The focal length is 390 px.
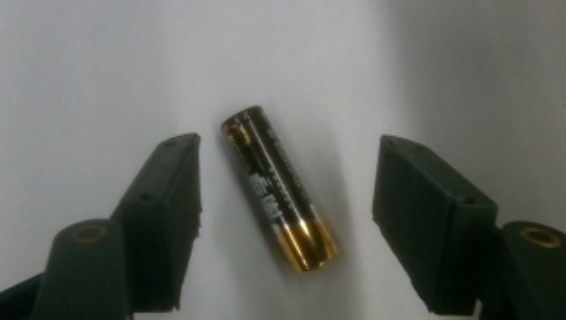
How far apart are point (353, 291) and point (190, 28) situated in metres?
0.099

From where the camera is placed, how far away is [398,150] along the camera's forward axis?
89mm

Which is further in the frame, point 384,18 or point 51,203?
point 384,18

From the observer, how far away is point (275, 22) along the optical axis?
130 millimetres

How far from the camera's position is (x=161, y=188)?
0.069 m

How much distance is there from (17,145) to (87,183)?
0.083ft

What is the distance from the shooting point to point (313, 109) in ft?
0.421

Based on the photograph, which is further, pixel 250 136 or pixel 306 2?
pixel 306 2

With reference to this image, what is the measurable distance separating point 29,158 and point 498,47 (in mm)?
159

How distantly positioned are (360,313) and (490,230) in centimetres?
6.4

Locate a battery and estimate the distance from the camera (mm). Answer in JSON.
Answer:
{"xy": [279, 187], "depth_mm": 110}

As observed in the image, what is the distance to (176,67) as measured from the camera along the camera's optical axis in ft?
0.408

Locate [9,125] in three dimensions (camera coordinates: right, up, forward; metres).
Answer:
(-0.085, 0.011, 0.115)

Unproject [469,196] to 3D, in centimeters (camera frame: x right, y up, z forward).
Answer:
(3.2, -0.6, 7.1)

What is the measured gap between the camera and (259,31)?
129 mm

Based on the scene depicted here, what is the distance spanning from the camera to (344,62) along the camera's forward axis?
13.2 cm

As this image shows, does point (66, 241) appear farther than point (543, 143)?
No

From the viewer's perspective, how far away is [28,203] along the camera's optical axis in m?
0.113
